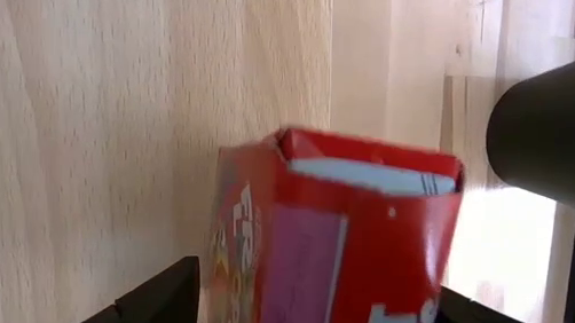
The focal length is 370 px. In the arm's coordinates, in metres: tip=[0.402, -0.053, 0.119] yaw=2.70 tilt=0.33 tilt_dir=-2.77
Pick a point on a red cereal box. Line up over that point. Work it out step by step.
Red cereal box: pixel (336, 264)
Where the gripper would land: (285, 271)
Gap right in the picture: about -0.007 m, ignoring height (the point only appears right of the landing spot because of the viewpoint)
Gap up in the picture: about 0.014 m
Picture right, in the arm's axes = (cos(yaw), sin(yaw)) = (cos(2.70), sin(2.70)) = (-0.904, 0.427)
Picture up, in the arm's axes = (-sin(yaw), cos(yaw)) = (-0.427, -0.904)
Move = gap right * picture right + gap up * picture up = -0.007 * (-0.904, 0.427) + 0.014 * (-0.427, -0.904) = (0.000, -0.016) m
Goal = tip + move = (0.402, -0.053) + (0.000, -0.016) = (0.402, -0.069) m
Distance to move = sqrt(0.000^2 + (-0.016)^2) = 0.016 m
Lined up to begin with (within 0.02 m)? 0.016 < 0.02, so yes
